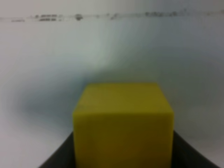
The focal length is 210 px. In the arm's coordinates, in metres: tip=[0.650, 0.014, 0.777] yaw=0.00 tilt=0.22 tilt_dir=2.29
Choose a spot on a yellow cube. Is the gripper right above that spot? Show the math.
Yellow cube: at (122, 126)
Going straight down, the gripper lands at: (116, 137)
Offset right in the picture ≈ 0.005 m
Offset up in the picture ≈ 0.018 m
Picture right, in the arm's axes = (cos(yaw), sin(yaw)) = (cos(0.00), sin(0.00)) = (1.000, 0.000)
Picture up, in the arm's axes = (-sin(yaw), cos(yaw)) = (0.000, 1.000)
Move = offset right × picture right + offset up × picture up = 0.005 × (1.000, 0.000) + 0.018 × (0.000, 1.000) = (0.005, 0.018) m
Goal = tip + move = (0.650, 0.014) + (0.005, 0.018) = (0.655, 0.032) m
Distance to move = √(0.005² + 0.018²) = 0.019 m
Lined up (within 0.02 m)? 0.019 < 0.02, so yes
